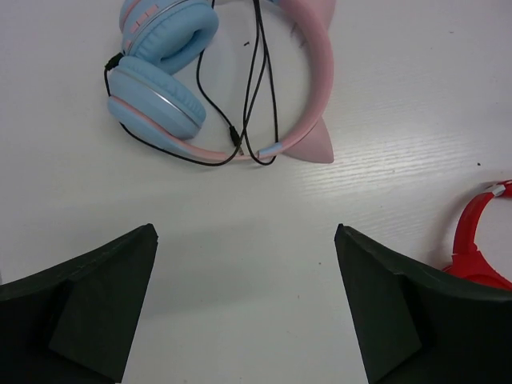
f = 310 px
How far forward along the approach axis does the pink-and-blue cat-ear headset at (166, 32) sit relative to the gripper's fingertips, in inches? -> approximately 7.1 in
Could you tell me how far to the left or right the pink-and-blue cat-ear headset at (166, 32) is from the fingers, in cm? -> 6.7 cm to the left
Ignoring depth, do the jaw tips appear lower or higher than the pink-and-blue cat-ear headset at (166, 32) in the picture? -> lower
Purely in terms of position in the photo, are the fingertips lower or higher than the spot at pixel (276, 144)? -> lower
